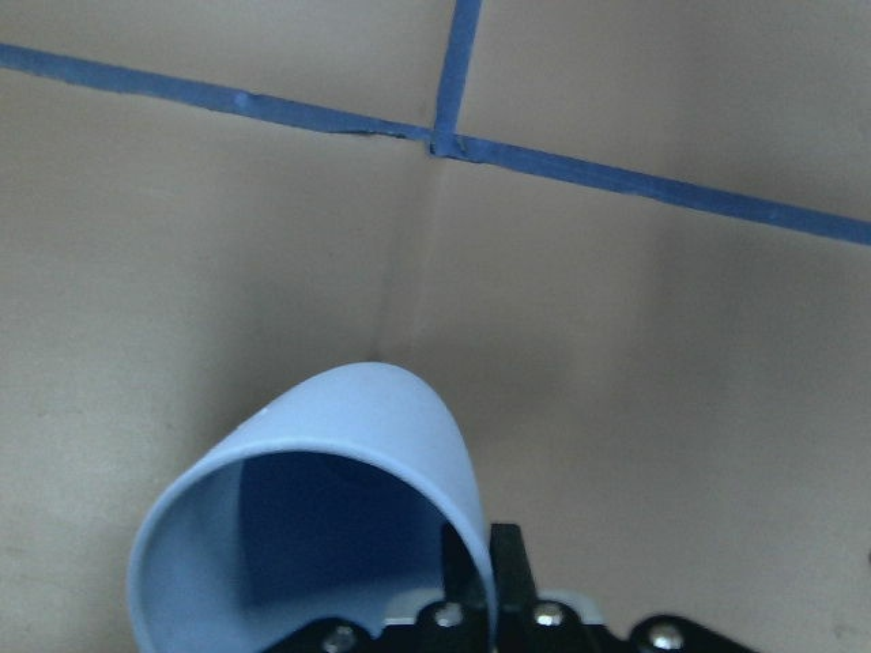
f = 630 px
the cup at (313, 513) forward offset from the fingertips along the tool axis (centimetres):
5.0
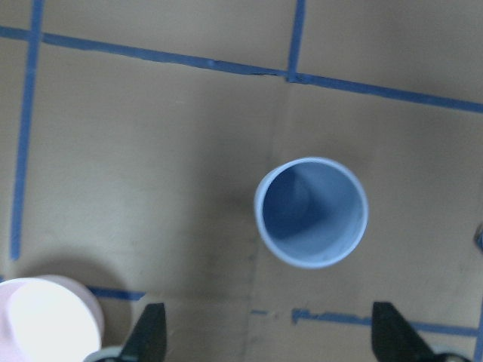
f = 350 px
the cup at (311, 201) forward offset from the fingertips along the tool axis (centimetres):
19.0
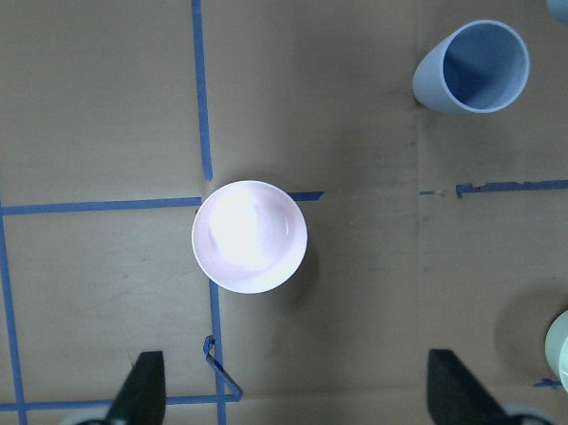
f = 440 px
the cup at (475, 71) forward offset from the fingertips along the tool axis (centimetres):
30.4
